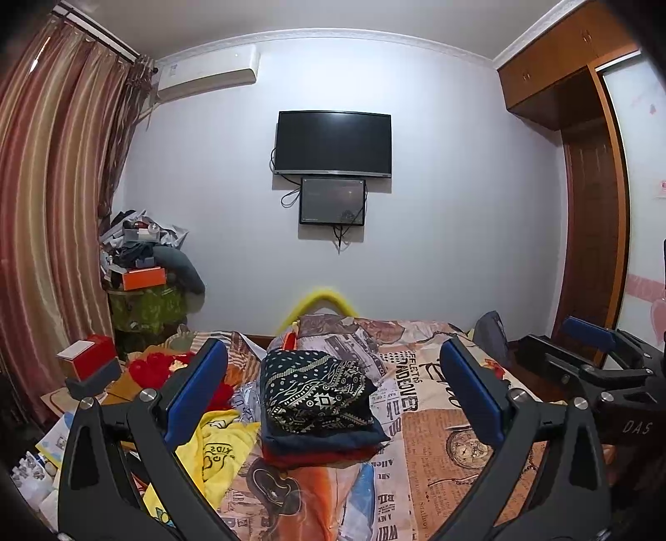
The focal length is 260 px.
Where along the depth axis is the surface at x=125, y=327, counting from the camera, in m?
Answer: Its depth is about 1.195 m.
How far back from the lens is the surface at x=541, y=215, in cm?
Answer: Approximately 161.5 cm.
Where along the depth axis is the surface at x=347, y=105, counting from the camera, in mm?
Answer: Looks like 1473 mm.
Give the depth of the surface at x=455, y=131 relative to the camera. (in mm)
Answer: About 1505 mm from the camera.
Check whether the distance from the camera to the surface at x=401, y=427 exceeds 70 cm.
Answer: No.
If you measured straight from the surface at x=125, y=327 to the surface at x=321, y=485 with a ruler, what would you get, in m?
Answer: ~1.571 m
